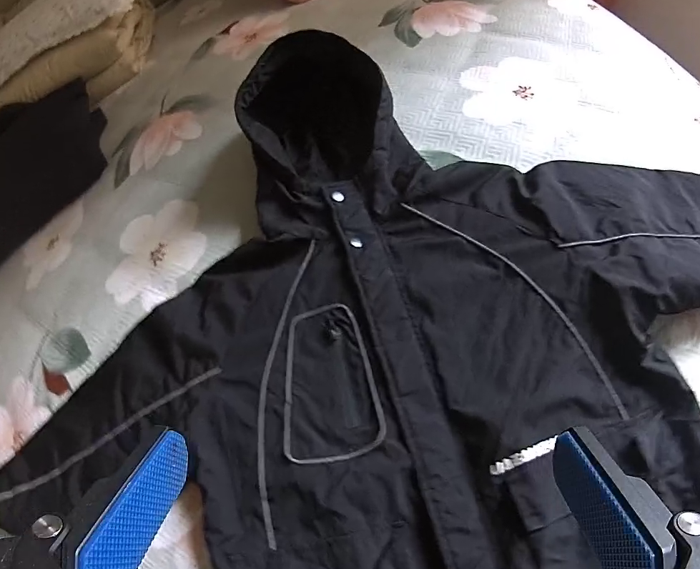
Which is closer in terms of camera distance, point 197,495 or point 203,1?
point 197,495

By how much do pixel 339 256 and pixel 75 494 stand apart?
0.49m

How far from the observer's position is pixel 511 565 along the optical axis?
0.34 meters

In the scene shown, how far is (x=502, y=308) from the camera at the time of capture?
1.516ft

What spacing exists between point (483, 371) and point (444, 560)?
7.77 inches

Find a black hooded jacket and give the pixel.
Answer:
(420, 372)

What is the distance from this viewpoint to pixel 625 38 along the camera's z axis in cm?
66.9

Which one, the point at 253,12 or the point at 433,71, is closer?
the point at 433,71

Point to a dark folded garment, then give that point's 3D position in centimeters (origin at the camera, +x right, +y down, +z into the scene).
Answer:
(19,186), at (-75.0, -22.8, 77.8)

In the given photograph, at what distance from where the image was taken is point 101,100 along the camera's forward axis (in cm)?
101.8

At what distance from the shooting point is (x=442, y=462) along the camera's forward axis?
404mm

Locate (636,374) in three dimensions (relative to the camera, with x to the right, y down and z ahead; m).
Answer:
(0.298, 0.092, 0.385)

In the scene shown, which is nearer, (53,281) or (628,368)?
(628,368)

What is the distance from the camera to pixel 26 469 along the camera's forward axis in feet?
1.67

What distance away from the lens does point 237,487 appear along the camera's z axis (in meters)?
0.44

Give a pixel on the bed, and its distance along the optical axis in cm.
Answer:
(563, 100), 61.5 cm

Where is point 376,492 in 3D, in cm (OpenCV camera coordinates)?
(2.4, 20.5, 40.3)

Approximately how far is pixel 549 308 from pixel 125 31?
1230 mm

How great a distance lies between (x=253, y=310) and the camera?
533 millimetres

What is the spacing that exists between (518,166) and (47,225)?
0.94 meters
